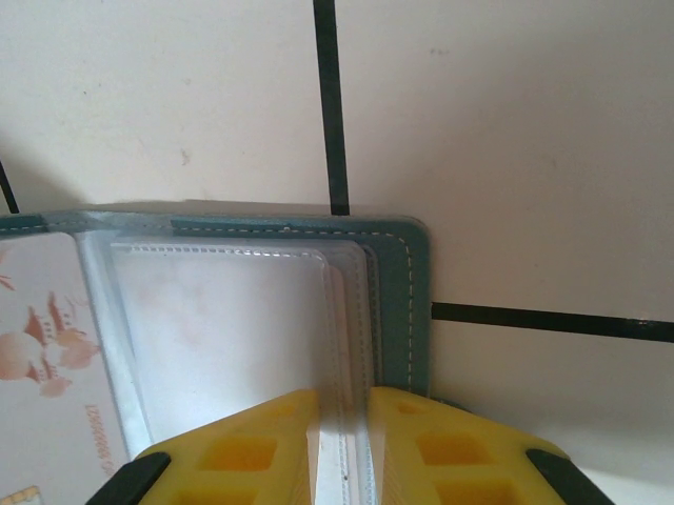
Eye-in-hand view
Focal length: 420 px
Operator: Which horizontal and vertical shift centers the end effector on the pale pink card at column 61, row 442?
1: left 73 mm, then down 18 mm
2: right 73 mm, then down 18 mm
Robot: 1
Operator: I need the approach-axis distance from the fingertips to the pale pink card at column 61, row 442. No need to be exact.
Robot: 6 mm
